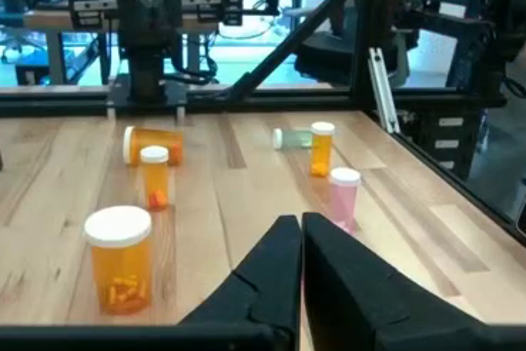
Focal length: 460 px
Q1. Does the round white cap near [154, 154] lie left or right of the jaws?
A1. Left.

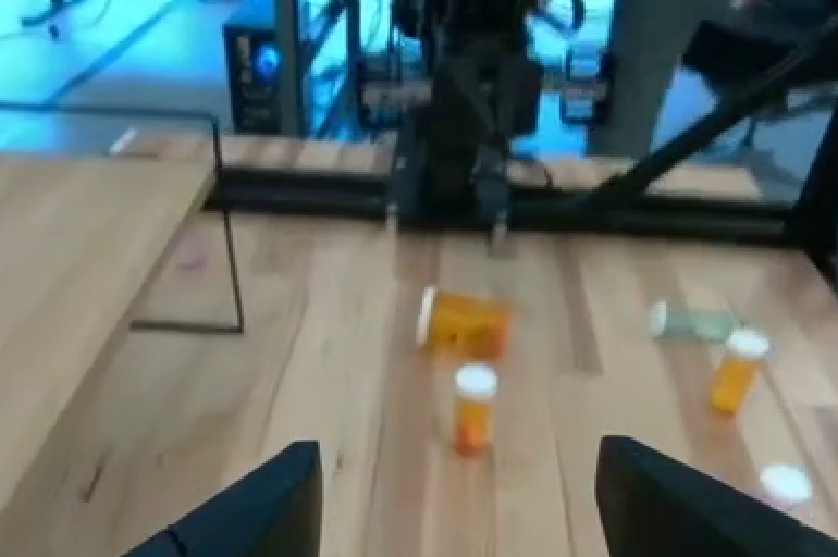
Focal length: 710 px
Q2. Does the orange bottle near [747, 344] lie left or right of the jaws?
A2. Right.

